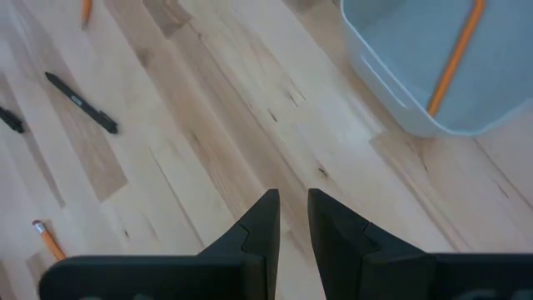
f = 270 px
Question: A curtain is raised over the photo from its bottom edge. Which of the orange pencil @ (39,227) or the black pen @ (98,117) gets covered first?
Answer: the orange pencil

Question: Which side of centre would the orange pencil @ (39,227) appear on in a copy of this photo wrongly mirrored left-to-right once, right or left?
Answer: right

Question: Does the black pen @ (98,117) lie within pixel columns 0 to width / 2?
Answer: yes

